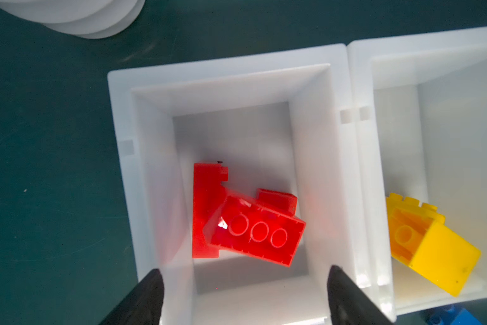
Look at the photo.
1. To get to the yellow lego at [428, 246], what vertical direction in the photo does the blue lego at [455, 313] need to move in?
up
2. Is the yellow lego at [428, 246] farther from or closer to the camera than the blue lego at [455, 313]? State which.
closer
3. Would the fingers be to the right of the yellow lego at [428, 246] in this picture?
no
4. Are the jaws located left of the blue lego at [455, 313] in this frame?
yes
